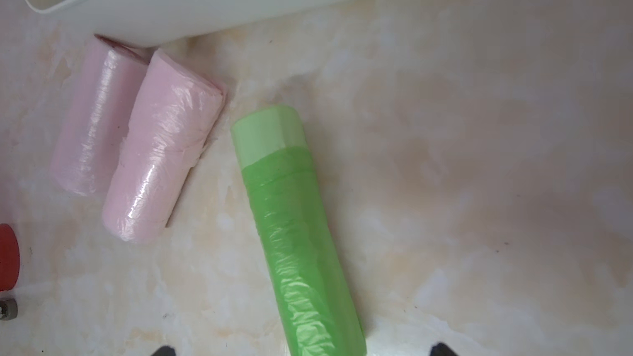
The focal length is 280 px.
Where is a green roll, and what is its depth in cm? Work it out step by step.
Pixel: (324, 334)
Opposite edges: (265, 255), (331, 236)
Apparent size = sqrt((331 - 265)^2 + (255 - 236)^2) = 69 px
True size ≈ 4.0 cm
Depth = focal length * true size / apparent size = 280 * 4.0 / 69 = 16.2 cm
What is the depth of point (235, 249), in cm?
22.3
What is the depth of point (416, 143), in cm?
16.3
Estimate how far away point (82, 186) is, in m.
0.253
